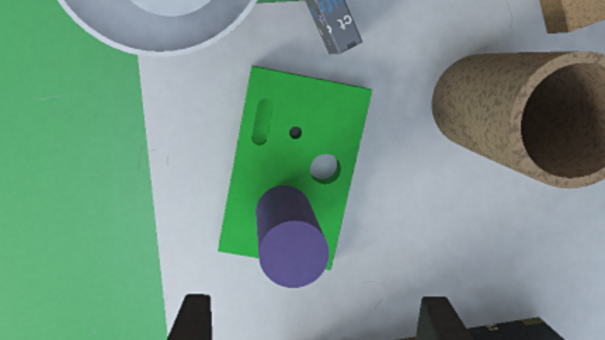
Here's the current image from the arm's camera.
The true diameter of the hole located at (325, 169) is 0.016 m.
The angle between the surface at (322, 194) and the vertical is 90 deg.
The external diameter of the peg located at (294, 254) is 0.030 m.
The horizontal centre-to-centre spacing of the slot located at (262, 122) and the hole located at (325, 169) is 0.042 m.
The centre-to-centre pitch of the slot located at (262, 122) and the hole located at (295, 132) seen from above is 0.018 m.
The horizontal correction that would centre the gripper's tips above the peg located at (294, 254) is 0.024 m.
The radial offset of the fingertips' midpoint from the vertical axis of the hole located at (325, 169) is 0.027 m.
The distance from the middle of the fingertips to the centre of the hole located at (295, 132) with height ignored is 0.023 m.
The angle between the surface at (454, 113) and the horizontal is 89 deg.
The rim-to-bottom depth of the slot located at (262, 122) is 0.004 m.
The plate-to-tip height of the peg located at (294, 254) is 0.065 m.
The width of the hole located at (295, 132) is 0.007 m.
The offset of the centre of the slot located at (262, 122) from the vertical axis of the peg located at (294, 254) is 0.050 m.
